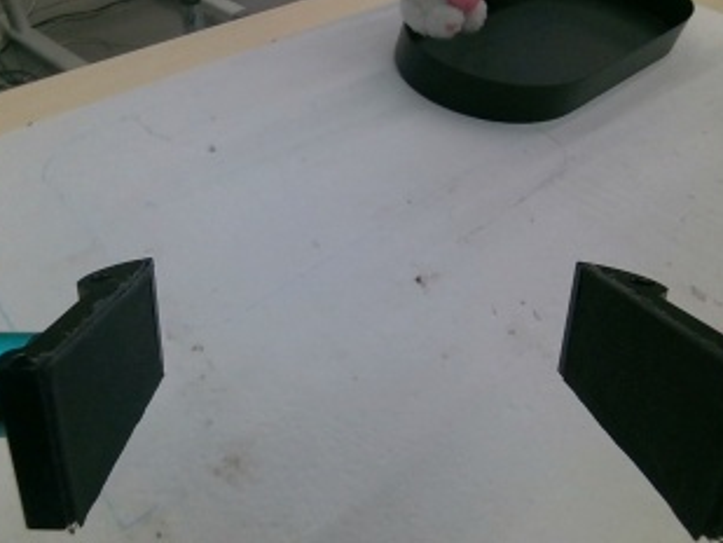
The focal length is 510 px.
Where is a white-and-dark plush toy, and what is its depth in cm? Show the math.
Location: (443, 5)
Edge pixels: (401, 9), (485, 9)
Size in pixels = 485 - 401 = 84 px
Actual size ≈ 5.8 cm
Depth = focal length × actual size / size in pixels = 510 × 5.8 / 84 = 35.2 cm
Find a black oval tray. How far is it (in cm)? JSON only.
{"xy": [572, 33], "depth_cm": 45.2}
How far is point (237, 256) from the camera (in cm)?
26.5
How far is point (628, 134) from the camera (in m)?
0.354
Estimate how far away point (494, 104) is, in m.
0.344
